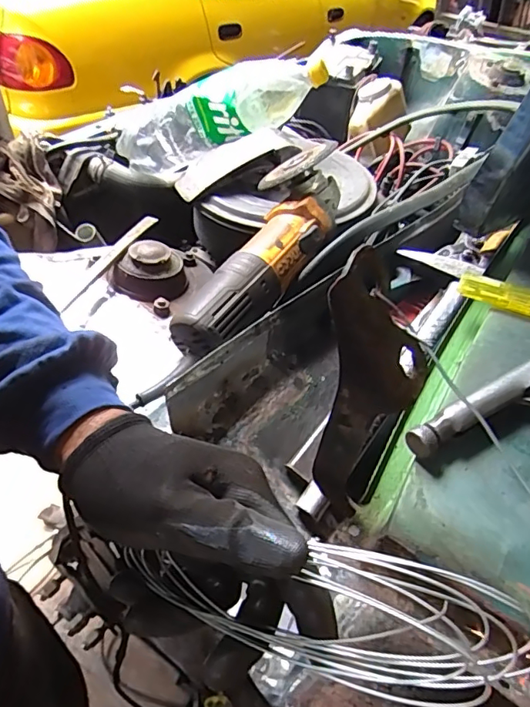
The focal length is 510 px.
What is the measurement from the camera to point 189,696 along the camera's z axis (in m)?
1.084

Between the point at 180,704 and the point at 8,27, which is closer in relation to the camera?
the point at 180,704

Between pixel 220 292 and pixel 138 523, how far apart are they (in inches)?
9.57

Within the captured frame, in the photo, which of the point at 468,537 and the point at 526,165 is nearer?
the point at 468,537

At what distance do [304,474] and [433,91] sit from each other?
1.282 metres

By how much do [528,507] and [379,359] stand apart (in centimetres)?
12.3

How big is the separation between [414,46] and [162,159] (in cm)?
84.7

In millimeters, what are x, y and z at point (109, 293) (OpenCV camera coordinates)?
(-152, -59, 501)

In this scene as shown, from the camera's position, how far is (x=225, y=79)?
28.32 inches

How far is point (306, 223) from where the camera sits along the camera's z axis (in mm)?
507

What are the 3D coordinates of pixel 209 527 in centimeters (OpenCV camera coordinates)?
(-2.5, 7.9, 23.1)

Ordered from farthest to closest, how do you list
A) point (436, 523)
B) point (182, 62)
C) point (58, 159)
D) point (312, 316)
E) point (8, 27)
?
point (182, 62) → point (8, 27) → point (58, 159) → point (312, 316) → point (436, 523)

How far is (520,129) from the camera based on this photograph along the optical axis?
13.91 inches

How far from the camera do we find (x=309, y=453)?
41.5 cm

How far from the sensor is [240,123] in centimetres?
69.0

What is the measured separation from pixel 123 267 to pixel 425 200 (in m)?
0.328

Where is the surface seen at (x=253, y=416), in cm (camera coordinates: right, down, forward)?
(-1.0, 5.3, 42.9)

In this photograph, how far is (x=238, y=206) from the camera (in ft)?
2.003

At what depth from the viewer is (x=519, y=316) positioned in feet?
1.199

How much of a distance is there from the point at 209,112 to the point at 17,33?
5.752 feet

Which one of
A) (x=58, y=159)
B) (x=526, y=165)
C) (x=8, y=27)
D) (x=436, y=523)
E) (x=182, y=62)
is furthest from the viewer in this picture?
(x=182, y=62)

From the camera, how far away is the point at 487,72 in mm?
1122

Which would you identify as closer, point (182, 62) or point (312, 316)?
point (312, 316)
